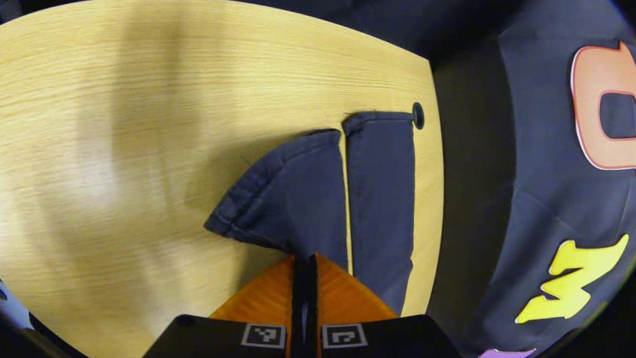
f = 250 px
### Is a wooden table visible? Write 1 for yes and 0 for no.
1

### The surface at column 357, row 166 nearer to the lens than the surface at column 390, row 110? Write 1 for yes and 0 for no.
1

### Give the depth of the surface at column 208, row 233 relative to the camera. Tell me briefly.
Estimated at 7.1in.

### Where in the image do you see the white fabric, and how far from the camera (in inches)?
I'd need a view that shows the white fabric, and this one doesn't.

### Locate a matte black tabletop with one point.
I'd need a view that shows the matte black tabletop, and this one doesn't.

